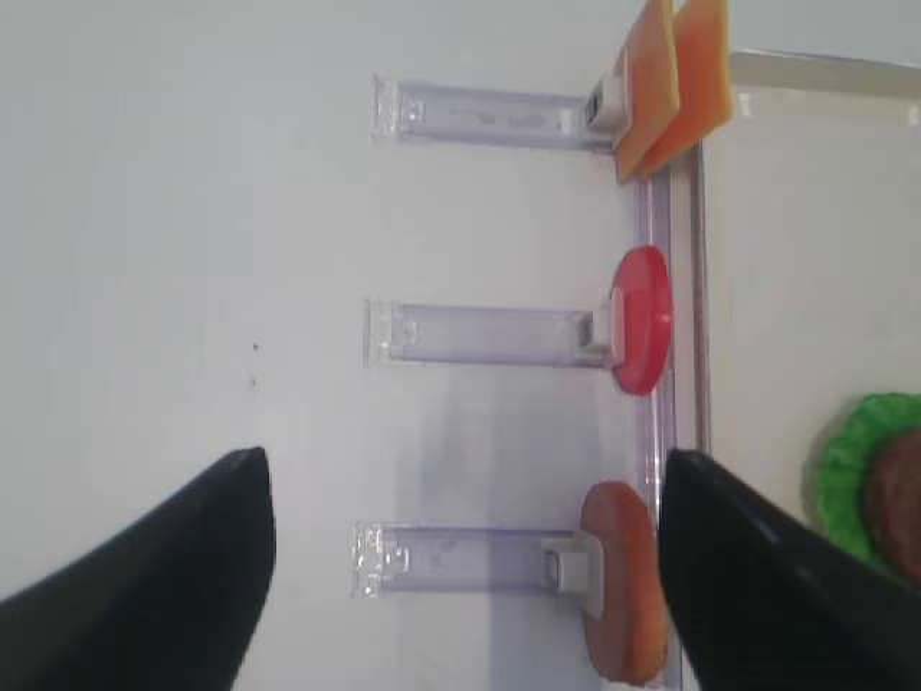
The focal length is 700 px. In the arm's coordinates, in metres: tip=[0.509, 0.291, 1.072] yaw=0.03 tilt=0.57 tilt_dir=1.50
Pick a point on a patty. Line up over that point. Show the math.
Patty: pixel (894, 475)
Where the gripper would land: (426, 460)
Offset right in the picture ≈ 0.256 m
Offset up in the picture ≈ -0.010 m
Picture right, in the arm's axes = (cos(yaw), sin(yaw)) = (cos(0.03), sin(0.03)) = (1.000, 0.030)
Picture up, in the arm's axes = (-sin(yaw), cos(yaw)) = (-0.030, 1.000)
Move = offset right × picture right + offset up × picture up = 0.256 × (1.000, 0.030) + (-0.010) × (-0.030, 1.000) = (0.256, -0.002) m
New position = tip + move = (0.509, 0.291) + (0.256, -0.002) = (0.765, 0.289) m
Distance to move = √(0.256² + (-0.002)²) = 0.256 m
Lined up already (within 0.02 m)? 0.256 ≥ 0.02, so no
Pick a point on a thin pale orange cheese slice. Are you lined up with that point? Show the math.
Thin pale orange cheese slice: pixel (701, 22)
Where the gripper would land: (426, 460)
Offset right in the picture ≈ 0.145 m
Offset up in the picture ≈ 0.230 m
Picture right, in the arm's axes = (cos(yaw), sin(yaw)) = (cos(0.03), sin(0.03)) = (1.000, 0.030)
Picture up, in the arm's axes = (-sin(yaw), cos(yaw)) = (-0.030, 1.000)
Move = offset right × picture right + offset up × picture up = 0.145 × (1.000, 0.030) + 0.230 × (-0.030, 1.000) = (0.138, 0.234) m
New position = tip + move = (0.509, 0.291) + (0.138, 0.234) = (0.647, 0.525) m
Distance to move = √(0.138² + 0.234²) = 0.272 m
Lined up (within 0.02 m)? 0.272 ≥ 0.02, so no
